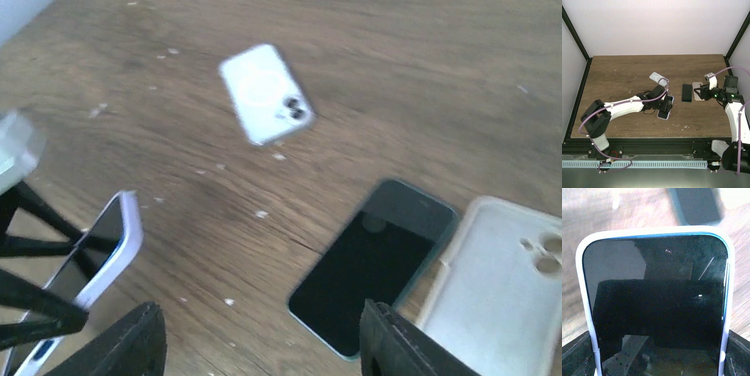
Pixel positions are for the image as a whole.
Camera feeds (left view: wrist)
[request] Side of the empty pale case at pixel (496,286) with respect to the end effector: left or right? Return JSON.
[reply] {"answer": "right"}
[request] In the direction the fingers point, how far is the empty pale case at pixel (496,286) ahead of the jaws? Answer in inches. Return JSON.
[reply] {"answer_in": 5.6}
